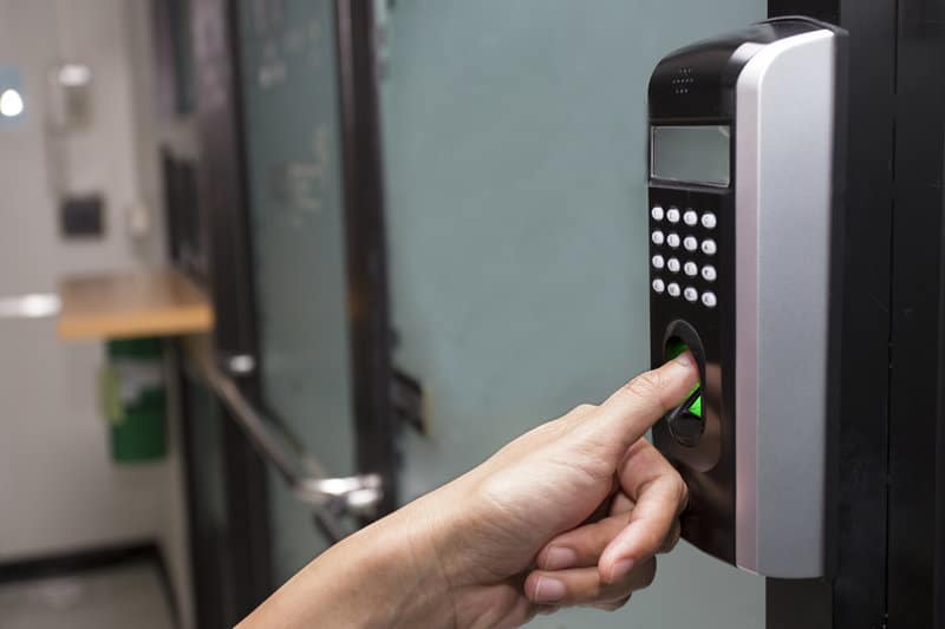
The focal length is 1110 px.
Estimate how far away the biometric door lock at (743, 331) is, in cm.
46.5
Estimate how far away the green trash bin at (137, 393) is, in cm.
304.7
